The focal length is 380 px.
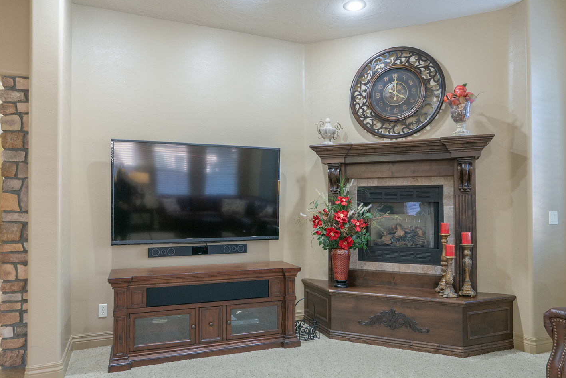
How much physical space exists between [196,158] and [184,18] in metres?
1.28

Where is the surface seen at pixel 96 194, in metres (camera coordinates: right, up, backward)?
(-1.58, -0.04, -3.14)

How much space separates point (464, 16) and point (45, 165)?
371 cm

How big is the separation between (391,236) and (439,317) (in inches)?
34.2

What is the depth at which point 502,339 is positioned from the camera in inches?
128

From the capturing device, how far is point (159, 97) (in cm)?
342

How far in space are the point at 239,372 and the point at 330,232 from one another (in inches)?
55.4

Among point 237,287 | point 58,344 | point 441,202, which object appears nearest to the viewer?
point 58,344

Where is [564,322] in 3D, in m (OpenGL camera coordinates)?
(1.53, -0.73, -2.13)

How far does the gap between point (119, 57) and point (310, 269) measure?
2.66 meters

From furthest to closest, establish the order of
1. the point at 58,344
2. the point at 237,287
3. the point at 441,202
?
the point at 441,202 → the point at 237,287 → the point at 58,344

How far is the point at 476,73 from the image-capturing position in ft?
11.8

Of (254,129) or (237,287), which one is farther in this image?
(254,129)

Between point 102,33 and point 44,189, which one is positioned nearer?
point 44,189

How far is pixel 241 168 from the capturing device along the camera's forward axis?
3.50m

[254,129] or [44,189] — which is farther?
[254,129]

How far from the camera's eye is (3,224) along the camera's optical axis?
8.34 feet

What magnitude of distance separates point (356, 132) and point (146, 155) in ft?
6.64

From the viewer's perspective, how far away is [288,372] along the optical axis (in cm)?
262

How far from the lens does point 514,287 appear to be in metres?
3.35

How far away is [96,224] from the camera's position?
3123 mm

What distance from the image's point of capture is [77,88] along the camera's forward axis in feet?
10.3

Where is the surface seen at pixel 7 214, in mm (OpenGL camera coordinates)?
(-1956, -181, -2593)
